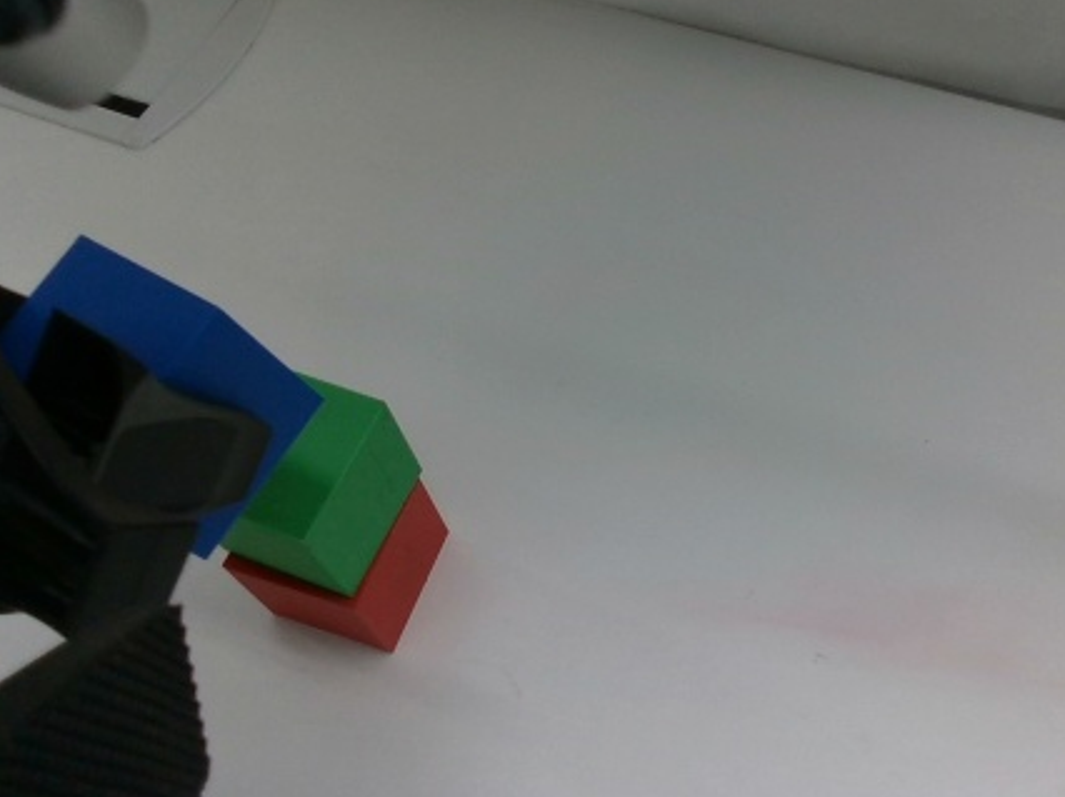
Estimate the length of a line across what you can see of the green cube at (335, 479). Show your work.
True size ≈ 6.2 cm
Edge pixels: (292, 573), (372, 399)
Size in pixels = √((372 - 292)² + (573 - 399)²) = 192 px
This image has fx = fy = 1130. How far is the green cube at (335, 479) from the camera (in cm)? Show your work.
Distance = focal length × true size / size in pixels = 1130 × 6.2 / 192 = 36.5 cm
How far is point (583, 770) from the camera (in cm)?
39.2
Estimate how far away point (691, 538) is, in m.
0.432
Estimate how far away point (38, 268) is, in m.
0.520
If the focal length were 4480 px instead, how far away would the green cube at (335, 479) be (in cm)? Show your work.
Distance = focal length × true size / size in pixels = 4480 × 6.2 / 192 = 144.7 cm
